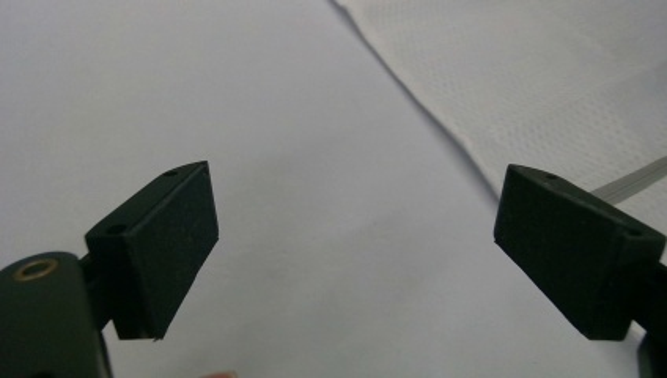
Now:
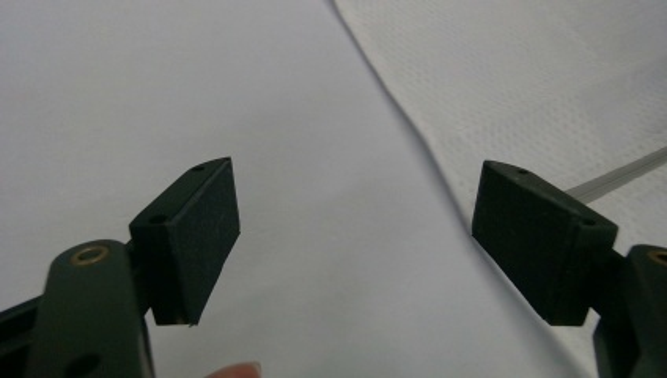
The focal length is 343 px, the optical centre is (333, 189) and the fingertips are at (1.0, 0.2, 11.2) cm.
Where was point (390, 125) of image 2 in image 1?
[425, 132]
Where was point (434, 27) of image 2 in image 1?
[455, 42]
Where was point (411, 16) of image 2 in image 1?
[431, 34]
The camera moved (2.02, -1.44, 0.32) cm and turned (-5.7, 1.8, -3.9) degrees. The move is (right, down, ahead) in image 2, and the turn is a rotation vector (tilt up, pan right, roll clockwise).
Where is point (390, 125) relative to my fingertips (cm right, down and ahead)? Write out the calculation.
Match in image 1: (425, 132)
Lens distortion: small
Corrected for the turn = (425, 132) rotated by (5.7, -1.8, 3.9) degrees = (420, 103)
Parallax in x = 420 − 390 = 30 px
Pixels from centre = 420 − 333 = 87 px
Depth = (focal length × move right − pixels from centre × move ahead) / parallax = (343 × 2.02 − 87 × 0.32) / 30 = (692.86 − 27.84) / 30 = 665.02 / 30 = 22.2 cm
Right of the camera = (x − centre x) × depth / focal length = (390 − 333) × 22.2 / 343 = 3.7 cm
Down from the camera = (y − centre y) × depth / focal length = (125 − 189) × 22.2 / 343 = -4.1 cm
From the fingertips = (right, down, depth) − fingertips = (3.7, -4.1, 22.2) − (1.0, 0.2, 11.2) = (2.7, -4.3, 11.0) cm
Between the fingers? no
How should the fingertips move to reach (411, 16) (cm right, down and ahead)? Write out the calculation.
Match in image 1: (431, 34)
Lens distortion: small
Corrected for the turn = (431, 34) rotated by (5.7, -1.8, 3.9) degrees = (436, 0)
Parallax in x = 436 − 411 = 25 px
Pixels from centre = 436 − 333 = 103 px
Depth = (focal length × move right − pixels from centre × move ahead) / parallax = (343 × 2.02 − 103 × 0.32) / 25 = (692.86 − 32.96) / 25 = 659.9 / 25 = 26.4 cm
Right of the camera = (x − centre x) × depth / focal length = (411 − 333) × 26.4 / 343 = 6.0 cm
Down from the camera = (y − centre y) × depth / focal length = (16 − 189) × 26.4 / 343 = -13.3 cm
From the fingertips = (right, down, depth) − fingertips = (6.0, -13.3, 26.4) − (1.0, 0.2, 11.2) = (5.0, -13.5, 15.2) cm
Between the fingers? no
